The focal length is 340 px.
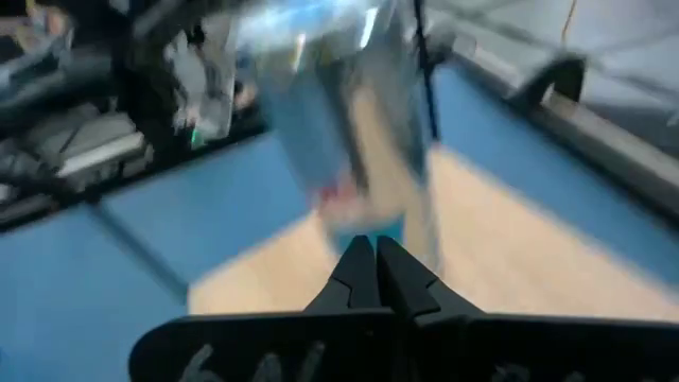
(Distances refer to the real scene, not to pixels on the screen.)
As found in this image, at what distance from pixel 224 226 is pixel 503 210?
9.60 inches

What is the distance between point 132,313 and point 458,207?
26.5 cm

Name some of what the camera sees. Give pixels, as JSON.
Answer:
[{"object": "blurred can", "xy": [340, 117]}]

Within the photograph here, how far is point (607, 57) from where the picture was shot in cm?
174.6

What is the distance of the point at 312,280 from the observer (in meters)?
0.191

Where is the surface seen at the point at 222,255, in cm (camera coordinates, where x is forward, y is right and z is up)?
(29.8, -10.5, -5.4)

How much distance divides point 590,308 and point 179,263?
0.297 metres

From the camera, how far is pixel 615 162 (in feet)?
0.762

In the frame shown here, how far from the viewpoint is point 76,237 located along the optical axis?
1.249ft

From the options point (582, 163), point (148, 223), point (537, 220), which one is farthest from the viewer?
point (148, 223)

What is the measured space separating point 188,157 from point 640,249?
1.449ft

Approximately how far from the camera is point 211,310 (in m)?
0.197

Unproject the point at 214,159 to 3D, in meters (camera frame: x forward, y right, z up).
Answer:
(0.422, -0.158, 0.041)

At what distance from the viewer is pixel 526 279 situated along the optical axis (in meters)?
0.158

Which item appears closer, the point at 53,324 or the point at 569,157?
the point at 569,157

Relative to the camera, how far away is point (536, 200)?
24.1 centimetres

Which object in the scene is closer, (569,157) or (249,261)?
(249,261)

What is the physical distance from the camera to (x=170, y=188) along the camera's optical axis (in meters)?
0.403
